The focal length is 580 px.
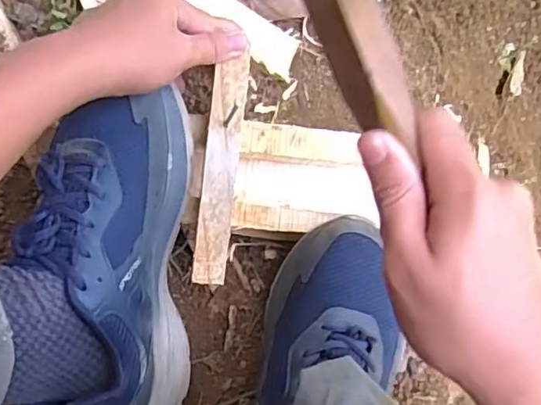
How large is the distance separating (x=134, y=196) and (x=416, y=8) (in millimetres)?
358

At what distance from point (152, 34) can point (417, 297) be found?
248 millimetres

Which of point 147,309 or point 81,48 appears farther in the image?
point 147,309

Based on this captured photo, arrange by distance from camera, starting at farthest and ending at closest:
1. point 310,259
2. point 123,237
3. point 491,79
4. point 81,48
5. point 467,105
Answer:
point 491,79 > point 467,105 > point 310,259 > point 123,237 > point 81,48

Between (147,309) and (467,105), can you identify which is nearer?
(147,309)

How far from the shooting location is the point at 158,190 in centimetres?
41.7

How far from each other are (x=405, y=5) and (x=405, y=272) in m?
0.40

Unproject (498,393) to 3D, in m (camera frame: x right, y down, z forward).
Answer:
(0.094, 0.079, 0.240)

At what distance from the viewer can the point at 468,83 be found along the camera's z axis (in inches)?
24.23

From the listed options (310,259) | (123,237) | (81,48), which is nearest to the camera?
(81,48)

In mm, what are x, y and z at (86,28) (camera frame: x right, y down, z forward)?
(-114, -107, 357)

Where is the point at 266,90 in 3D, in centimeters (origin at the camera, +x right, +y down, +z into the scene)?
(-0.4, -10.1, 52.3)

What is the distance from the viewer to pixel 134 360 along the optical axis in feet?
1.26

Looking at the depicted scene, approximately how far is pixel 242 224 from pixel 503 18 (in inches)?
18.76

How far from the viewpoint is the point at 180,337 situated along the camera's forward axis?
0.45 m

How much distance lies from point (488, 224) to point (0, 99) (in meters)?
0.25

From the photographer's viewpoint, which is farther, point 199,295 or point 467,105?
point 467,105

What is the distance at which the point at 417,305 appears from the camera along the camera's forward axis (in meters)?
0.25

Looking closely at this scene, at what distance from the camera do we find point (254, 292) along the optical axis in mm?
493

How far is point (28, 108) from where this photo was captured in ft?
1.04

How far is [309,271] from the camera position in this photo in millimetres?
438

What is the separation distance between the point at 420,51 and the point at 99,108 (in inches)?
12.78

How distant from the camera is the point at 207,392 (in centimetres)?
47.6
